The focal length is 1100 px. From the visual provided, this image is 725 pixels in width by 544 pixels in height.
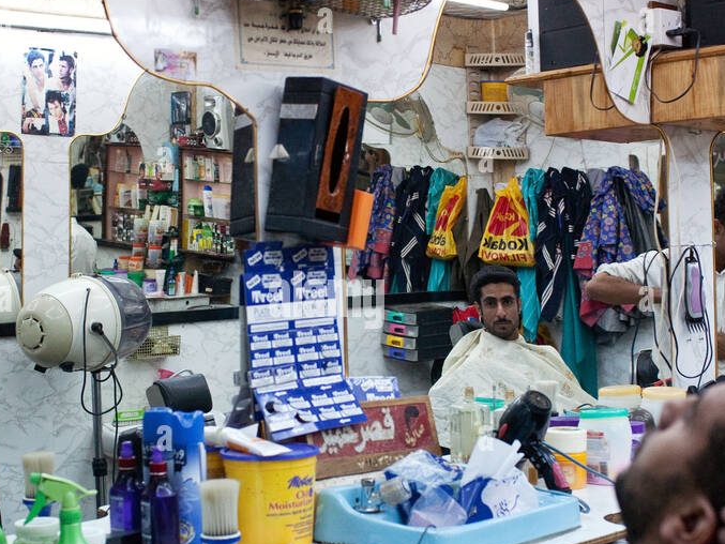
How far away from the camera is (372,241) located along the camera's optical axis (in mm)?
4815

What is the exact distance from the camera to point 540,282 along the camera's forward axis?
192 inches

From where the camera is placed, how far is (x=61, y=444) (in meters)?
2.59

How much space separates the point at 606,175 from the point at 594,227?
0.93ft

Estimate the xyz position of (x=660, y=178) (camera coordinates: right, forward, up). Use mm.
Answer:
(1080, 4070, 337)

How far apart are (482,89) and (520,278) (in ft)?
2.80

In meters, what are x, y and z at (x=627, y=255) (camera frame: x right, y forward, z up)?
(1.12, 4.72, 0.07)

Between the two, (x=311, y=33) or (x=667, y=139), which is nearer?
(x=311, y=33)

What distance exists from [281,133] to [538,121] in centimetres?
221

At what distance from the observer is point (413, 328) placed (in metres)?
4.43

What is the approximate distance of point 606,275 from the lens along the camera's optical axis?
4.10 metres

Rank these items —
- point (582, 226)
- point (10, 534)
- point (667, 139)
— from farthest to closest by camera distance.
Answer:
1. point (582, 226)
2. point (667, 139)
3. point (10, 534)

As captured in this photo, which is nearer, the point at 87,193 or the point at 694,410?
the point at 694,410

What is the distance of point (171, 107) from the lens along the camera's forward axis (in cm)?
313

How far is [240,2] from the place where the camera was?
2755mm

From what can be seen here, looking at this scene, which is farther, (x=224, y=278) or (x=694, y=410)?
(x=224, y=278)

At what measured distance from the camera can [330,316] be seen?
116 inches

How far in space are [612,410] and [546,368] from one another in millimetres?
833

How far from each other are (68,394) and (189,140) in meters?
0.86

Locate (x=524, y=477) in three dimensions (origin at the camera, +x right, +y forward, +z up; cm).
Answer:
(38, 259, -49)

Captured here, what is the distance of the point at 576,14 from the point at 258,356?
170 cm

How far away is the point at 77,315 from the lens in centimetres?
277

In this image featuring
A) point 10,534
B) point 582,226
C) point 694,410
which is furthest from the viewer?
point 582,226
